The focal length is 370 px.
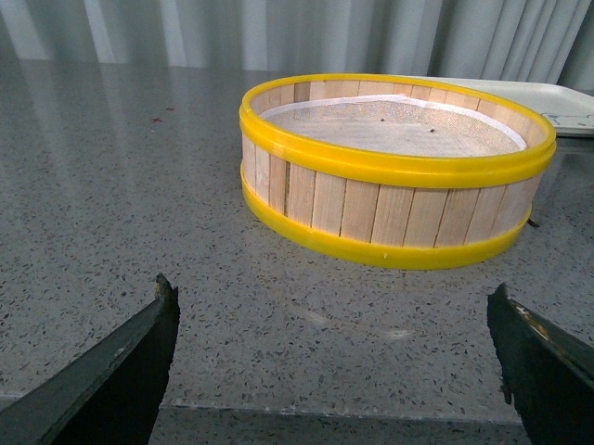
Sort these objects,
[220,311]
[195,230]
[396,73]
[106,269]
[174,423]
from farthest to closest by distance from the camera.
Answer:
1. [396,73]
2. [195,230]
3. [106,269]
4. [220,311]
5. [174,423]

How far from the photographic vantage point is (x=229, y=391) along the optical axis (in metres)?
0.14

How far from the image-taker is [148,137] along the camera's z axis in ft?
1.23

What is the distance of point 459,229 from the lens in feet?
0.66

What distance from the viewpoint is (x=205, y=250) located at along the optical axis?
21.8 cm

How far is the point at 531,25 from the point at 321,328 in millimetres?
745

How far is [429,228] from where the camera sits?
19.7 cm

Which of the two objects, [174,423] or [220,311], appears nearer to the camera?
[174,423]

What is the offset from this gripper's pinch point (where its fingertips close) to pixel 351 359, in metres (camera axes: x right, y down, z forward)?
(0.015, 0.035, 0.057)

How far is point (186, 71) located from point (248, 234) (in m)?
0.56

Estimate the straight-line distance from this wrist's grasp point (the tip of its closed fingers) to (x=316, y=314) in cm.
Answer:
8.0

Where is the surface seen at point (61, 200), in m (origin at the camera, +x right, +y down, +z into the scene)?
(-0.166, -0.019, 0.260)

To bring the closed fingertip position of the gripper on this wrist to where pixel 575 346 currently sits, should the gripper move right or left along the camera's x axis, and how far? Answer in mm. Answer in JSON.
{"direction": "right", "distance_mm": 50}

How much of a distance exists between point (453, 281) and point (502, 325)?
11.7cm

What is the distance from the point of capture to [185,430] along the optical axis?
13.8 centimetres

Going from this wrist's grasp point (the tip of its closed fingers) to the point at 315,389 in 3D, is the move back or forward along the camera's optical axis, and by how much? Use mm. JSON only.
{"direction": "forward", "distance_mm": 44}

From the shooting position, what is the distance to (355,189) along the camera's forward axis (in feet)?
0.63

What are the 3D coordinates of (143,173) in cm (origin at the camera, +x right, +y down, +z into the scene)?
(-12.6, -4.4, 30.3)

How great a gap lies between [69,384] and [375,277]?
16.3cm

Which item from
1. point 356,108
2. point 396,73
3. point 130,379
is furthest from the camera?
point 396,73

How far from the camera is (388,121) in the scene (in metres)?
0.36

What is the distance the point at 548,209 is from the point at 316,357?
0.774 ft

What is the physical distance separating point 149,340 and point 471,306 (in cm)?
16.4

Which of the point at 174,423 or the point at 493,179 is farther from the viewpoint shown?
the point at 493,179

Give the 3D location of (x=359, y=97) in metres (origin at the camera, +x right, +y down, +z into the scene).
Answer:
(0.063, -0.129, 0.367)

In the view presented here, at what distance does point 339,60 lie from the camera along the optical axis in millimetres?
709

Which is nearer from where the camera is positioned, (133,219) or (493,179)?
(493,179)
